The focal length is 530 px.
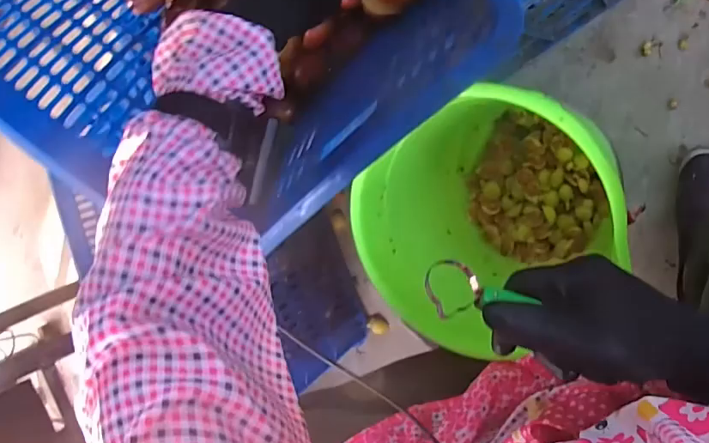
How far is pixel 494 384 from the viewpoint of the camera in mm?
474

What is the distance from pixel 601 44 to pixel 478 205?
27.5 cm

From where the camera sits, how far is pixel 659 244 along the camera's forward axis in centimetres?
60.7

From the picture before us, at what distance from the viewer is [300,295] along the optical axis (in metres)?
0.827

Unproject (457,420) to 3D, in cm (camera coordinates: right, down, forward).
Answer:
(9.0, 18.5, 46.0)

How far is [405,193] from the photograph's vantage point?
0.606m

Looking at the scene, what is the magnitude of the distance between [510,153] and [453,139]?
0.262 feet

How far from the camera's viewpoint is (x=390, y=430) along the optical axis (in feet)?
1.665

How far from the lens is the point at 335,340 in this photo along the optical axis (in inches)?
33.33

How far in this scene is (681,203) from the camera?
54.9cm

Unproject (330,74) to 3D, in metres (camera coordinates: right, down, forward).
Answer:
(-0.030, -0.154, 0.542)

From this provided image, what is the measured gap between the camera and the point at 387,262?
0.579 m

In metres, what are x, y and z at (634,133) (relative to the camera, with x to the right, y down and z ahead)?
(0.349, -0.117, 0.594)

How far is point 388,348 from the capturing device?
0.898 metres
